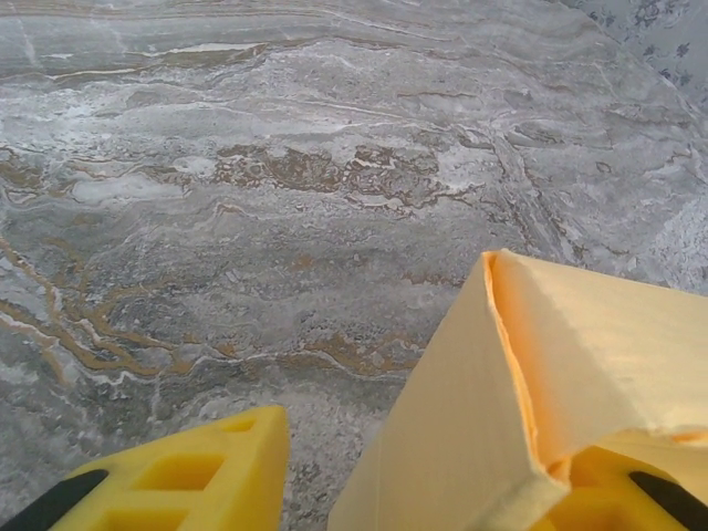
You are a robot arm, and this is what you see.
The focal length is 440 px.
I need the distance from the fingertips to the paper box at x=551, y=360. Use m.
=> 0.046
